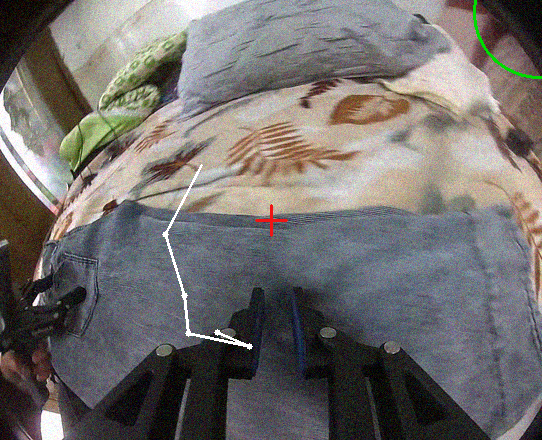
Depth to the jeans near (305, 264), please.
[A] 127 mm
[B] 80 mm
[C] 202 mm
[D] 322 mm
A
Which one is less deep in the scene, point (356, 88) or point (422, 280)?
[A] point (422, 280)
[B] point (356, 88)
A
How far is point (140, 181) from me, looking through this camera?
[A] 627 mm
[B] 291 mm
B
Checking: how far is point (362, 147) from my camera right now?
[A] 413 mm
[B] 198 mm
B
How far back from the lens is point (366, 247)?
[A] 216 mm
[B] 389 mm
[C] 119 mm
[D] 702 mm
C
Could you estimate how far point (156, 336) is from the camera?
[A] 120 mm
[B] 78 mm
A
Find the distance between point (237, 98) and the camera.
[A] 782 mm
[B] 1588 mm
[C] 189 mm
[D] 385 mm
D
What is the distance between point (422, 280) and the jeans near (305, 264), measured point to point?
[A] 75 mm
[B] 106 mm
A
